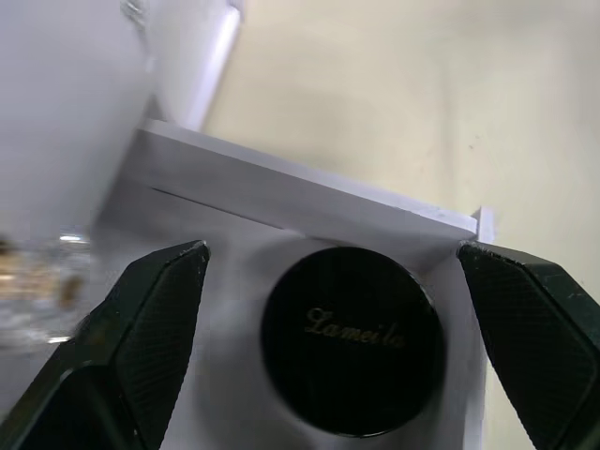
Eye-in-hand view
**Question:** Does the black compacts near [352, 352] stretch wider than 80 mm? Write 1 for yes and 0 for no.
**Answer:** 0

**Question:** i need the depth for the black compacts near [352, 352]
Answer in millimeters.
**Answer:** About 85 mm

